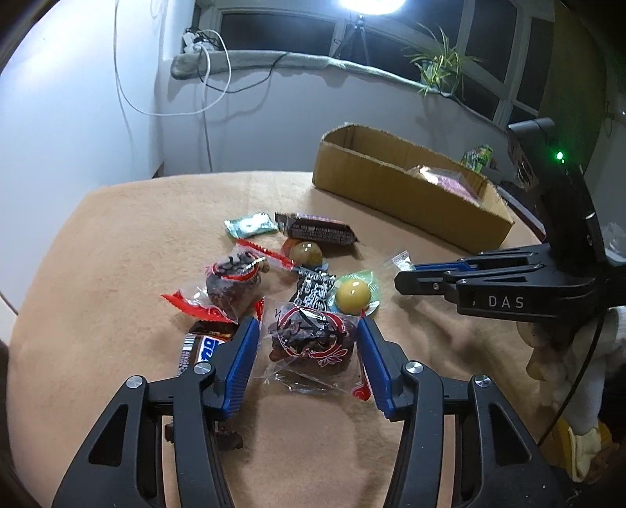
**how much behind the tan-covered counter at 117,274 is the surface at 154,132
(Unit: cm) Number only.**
32.5

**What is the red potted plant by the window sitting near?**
The plant is green, not red; it's near a bright lamp.

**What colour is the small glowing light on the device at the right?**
The small glowing light is green.

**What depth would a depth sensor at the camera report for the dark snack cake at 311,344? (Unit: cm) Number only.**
10.8

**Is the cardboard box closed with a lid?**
No, its top is open.

